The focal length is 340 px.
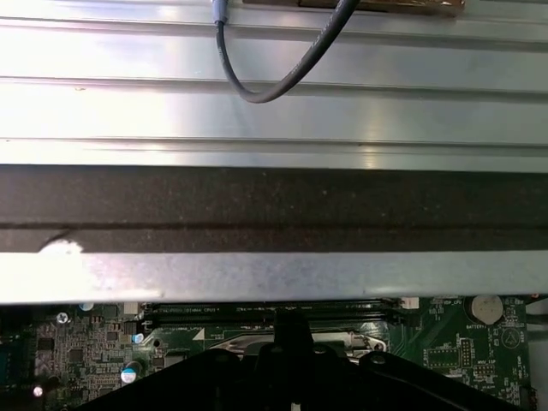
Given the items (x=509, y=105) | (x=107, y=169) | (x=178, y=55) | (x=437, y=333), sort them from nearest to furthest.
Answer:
1. (x=107, y=169)
2. (x=437, y=333)
3. (x=178, y=55)
4. (x=509, y=105)

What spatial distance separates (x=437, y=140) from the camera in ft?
0.816

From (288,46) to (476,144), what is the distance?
15.6 cm

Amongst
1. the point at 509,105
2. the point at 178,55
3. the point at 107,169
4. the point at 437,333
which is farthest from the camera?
the point at 509,105

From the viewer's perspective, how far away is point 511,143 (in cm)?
25.2

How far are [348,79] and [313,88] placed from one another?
0.027m

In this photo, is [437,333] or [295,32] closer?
[437,333]

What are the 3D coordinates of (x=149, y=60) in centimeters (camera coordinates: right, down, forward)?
(-8.4, -10.3, 22.9)

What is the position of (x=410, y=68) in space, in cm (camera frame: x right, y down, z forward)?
(10.2, -10.5, 24.8)

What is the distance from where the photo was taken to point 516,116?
25.4cm

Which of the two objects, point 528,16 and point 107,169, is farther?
point 528,16

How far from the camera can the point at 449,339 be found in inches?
8.05

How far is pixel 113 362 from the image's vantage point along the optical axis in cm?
18.6

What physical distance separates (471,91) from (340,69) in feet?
0.332

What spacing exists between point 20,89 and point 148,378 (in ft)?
0.736

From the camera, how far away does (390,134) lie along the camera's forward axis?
246 millimetres

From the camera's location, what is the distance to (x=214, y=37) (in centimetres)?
23.4

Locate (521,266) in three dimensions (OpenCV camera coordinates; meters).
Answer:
(0.039, 0.008, 0.052)

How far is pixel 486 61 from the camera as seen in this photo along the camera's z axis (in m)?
0.253

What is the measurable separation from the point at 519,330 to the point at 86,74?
325 millimetres

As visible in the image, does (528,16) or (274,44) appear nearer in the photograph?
(274,44)

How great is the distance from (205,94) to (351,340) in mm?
185

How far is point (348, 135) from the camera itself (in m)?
0.243
